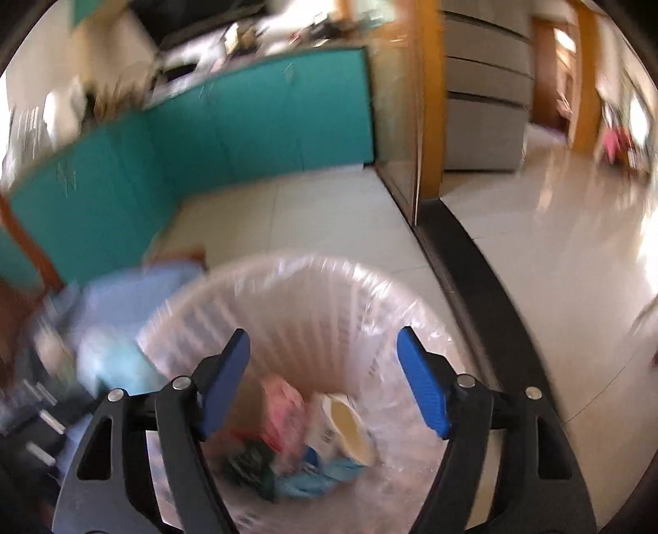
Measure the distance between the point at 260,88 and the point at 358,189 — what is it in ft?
2.542

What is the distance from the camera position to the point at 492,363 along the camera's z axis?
0.548 meters

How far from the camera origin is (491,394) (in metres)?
0.064

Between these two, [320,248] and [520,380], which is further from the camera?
[320,248]

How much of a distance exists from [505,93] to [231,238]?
1.738 meters

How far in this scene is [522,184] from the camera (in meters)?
1.221

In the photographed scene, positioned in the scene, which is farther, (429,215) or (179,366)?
(429,215)

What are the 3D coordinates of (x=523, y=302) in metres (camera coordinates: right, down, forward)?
(0.687, 0.124, 0.676)

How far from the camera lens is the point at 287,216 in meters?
1.195

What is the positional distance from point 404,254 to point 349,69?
1.020m

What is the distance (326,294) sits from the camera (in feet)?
0.826

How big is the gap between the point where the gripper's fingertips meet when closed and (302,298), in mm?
132

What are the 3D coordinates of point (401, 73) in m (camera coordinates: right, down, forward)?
(0.278, -0.707, 0.698)

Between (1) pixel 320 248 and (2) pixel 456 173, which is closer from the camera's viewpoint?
(1) pixel 320 248

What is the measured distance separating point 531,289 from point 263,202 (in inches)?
52.68

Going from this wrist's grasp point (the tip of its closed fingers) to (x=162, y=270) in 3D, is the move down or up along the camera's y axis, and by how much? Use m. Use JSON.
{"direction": "up", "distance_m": 0.030}

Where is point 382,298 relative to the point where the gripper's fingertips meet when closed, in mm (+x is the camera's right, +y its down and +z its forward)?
(48, -8, 86)

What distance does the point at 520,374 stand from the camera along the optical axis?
50.1 centimetres

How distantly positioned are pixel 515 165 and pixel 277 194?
159.4 centimetres

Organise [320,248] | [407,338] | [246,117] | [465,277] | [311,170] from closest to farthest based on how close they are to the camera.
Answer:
[407,338] → [465,277] → [320,248] → [246,117] → [311,170]

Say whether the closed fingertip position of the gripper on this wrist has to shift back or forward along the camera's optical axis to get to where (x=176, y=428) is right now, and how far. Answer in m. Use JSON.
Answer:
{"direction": "back", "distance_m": 0.079}

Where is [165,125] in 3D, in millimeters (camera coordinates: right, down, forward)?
(-935, -826, 1085)

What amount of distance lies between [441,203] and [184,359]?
1.197 meters

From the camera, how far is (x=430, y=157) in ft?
3.289

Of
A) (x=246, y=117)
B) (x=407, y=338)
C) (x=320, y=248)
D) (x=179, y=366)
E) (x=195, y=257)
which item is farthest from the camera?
(x=246, y=117)

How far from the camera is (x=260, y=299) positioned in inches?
10.07

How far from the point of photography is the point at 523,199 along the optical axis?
3.624 feet
